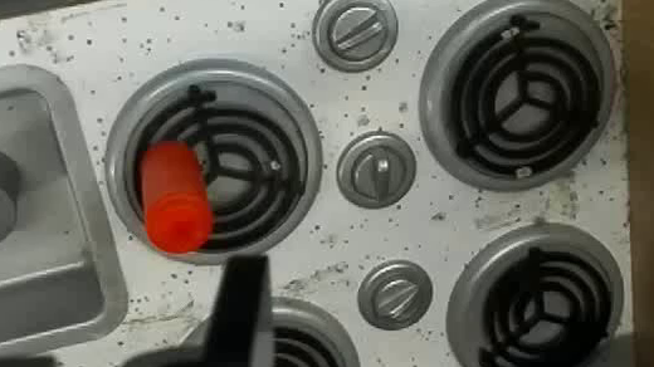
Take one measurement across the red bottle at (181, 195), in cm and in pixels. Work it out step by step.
Actual size ≈ 3.4 cm
Opposite edges: (141, 204), (206, 191)
Apparent size = √((206 − 141)² + (204 − 191)²) = 66 px
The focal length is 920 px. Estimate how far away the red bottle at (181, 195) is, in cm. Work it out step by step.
Distance = focal length × actual size ÷ apparent size = 920 × 3.4 ÷ 66 = 47.4 cm
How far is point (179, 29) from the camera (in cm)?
53.9
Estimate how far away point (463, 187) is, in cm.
61.7
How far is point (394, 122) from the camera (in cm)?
58.8
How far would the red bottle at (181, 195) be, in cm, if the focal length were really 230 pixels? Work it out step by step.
Distance = focal length × actual size ÷ apparent size = 230 × 3.4 ÷ 66 = 11.8 cm
